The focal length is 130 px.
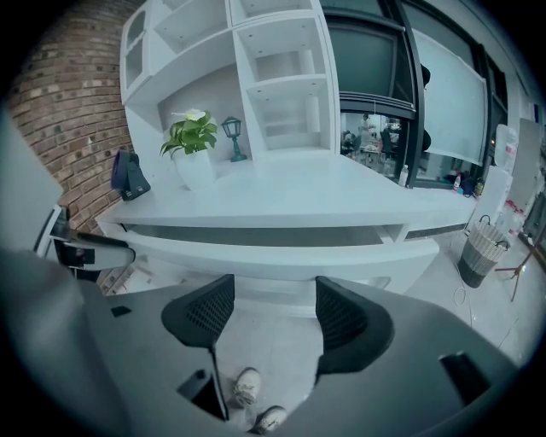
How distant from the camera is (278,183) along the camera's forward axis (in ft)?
0.614

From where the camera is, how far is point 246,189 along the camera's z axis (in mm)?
183

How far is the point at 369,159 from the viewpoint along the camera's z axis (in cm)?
101.5

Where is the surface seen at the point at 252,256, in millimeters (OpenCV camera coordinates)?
(-17, 33, 100)

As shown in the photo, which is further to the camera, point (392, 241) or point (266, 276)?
point (392, 241)

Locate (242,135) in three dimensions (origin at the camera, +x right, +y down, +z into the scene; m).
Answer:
(-0.147, -0.365, 0.531)

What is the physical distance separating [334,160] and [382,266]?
0.885 ft

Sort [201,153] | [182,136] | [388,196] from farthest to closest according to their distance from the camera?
[201,153], [182,136], [388,196]

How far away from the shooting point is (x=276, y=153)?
456mm

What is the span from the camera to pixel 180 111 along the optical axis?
579 mm

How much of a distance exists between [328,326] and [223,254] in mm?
94

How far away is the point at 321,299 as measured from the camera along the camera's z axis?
75 mm

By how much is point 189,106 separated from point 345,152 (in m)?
1.240

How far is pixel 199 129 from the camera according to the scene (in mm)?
169

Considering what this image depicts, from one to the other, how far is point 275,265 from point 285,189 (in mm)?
98

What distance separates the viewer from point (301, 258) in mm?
95

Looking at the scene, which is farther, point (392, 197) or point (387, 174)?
point (387, 174)

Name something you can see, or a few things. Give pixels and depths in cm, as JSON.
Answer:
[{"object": "drawer", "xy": [281, 261], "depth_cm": 9.5}]
